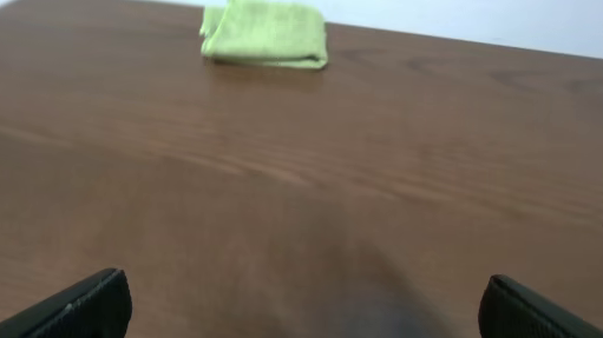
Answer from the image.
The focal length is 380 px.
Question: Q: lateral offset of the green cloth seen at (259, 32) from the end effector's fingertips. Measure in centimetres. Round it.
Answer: 5 centimeters left

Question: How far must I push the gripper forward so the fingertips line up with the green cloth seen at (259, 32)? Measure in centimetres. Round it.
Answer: approximately 42 centimeters

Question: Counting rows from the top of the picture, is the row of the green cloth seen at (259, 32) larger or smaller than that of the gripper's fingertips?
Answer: smaller

